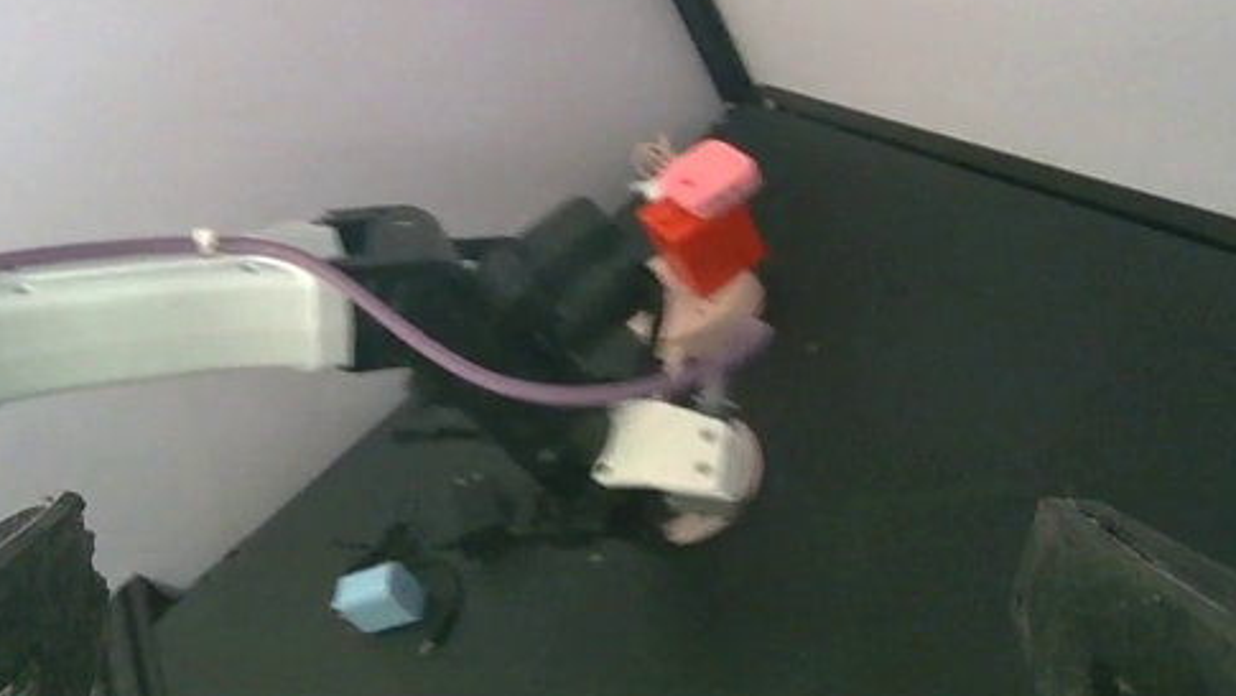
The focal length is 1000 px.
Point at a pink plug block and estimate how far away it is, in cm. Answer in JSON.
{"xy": [712, 177], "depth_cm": 72.3}
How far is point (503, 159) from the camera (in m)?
0.936
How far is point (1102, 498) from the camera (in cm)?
51.5
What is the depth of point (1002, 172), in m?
0.733
